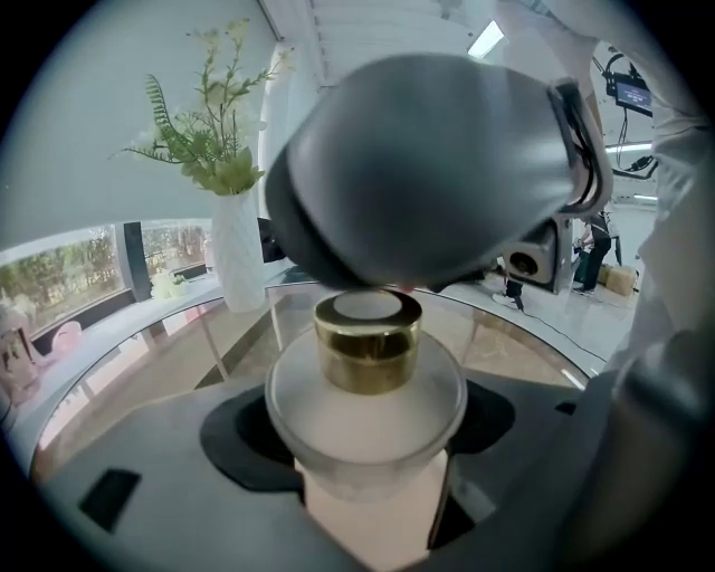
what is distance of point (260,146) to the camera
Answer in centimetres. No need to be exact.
approx. 99cm
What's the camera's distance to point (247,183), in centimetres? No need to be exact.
approx. 19cm
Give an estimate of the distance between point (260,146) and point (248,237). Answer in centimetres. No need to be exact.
approx. 140cm
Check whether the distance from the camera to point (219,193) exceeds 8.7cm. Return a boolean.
true
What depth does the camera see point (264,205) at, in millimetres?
approx. 1145mm
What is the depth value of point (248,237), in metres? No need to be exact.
approx. 0.21m
